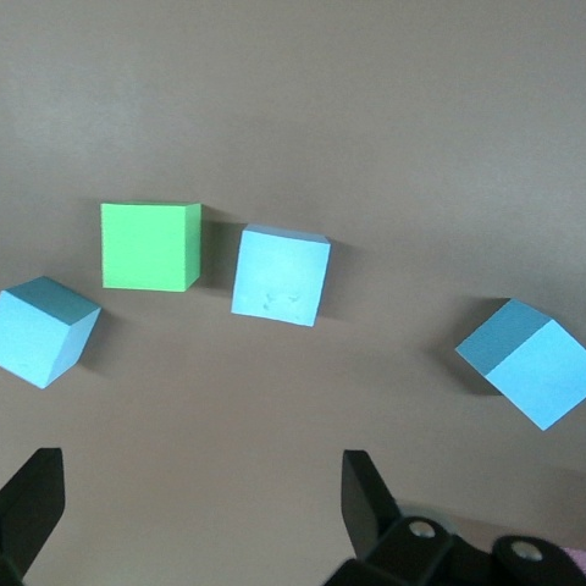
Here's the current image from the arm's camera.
The horizontal offset in the image from the tool tip to the green foam cube is 2in to the left.
The approach-axis offset between the TCP and the green foam cube is 7in.
